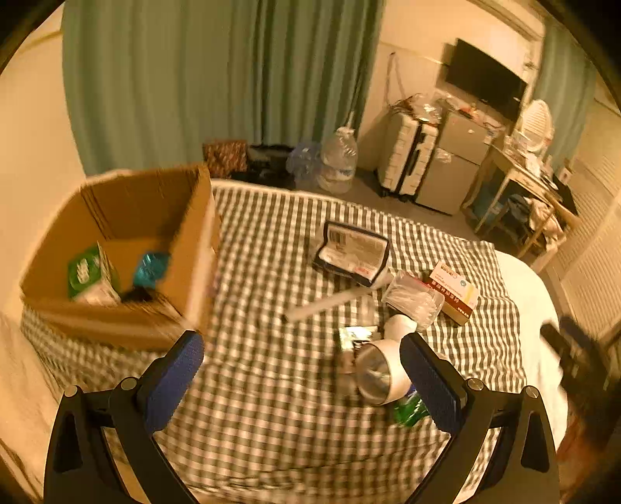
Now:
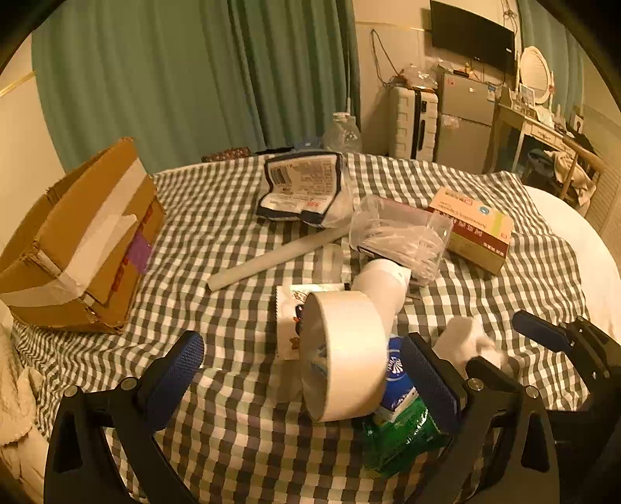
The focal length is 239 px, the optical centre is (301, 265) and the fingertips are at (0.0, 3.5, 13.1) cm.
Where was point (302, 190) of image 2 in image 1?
[354, 254]
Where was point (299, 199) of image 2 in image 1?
[351, 261]
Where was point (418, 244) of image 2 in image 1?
[423, 307]
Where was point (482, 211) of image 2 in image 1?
[461, 284]
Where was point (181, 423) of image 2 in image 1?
[278, 416]
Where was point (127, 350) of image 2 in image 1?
[217, 366]
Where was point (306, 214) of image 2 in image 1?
[358, 277]
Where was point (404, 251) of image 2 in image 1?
[415, 311]
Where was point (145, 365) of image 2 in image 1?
[242, 379]
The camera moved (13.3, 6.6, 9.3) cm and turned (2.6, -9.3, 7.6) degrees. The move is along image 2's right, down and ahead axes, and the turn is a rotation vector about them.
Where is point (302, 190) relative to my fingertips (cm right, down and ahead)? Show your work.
In image 1: (354, 254)
Lens distortion: small
Corrected for the turn = (354, 254) rotated by (-2.6, 9.3, -7.6) degrees = (395, 255)
Disparity in x = 395 - 302 = 93 px
Pixels from centre = 395 - 301 = 94 px
Depth = (focal length × move right - pixels from centre × move ahead) / disparity = (239 × 13.3 - 94 × 9.3) / 93 = (3178.7 - 874.2) / 93 = 2304.5 / 93 = 24.8 cm
Right of the camera ≈ 0.1 cm
Down from the camera ≈ -8.1 cm
Offset = (right, down, depth) - fingertips = (0.1, -8.1, 24.8) - (0.0, 3.5, 13.1) = (0.1, -11.6, 11.7) cm
Between the fingers? no
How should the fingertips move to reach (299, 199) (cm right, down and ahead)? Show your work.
In image 1: (351, 261)
Lens distortion: small
Corrected for the turn = (351, 261) rotated by (-2.6, 9.3, -7.6) degrees = (393, 262)
Disparity in x = 393 - 299 = 94 px
Pixels from centre = 393 - 301 = 92 px
Depth = (focal length × move right - pixels from centre × move ahead) / disparity = (239 × 13.3 - 92 × 9.3) / 94 = (3178.7 - 855.6) / 94 = 2323.1 / 94 = 24.7 cm
Right of the camera ≈ -0.1 cm
Down from the camera ≈ -7.0 cm
Offset = (right, down, depth) - fingertips = (-0.1, -7.0, 24.7) - (0.0, 3.5, 13.1) = (-0.1, -10.5, 11.6) cm
Between the fingers? no
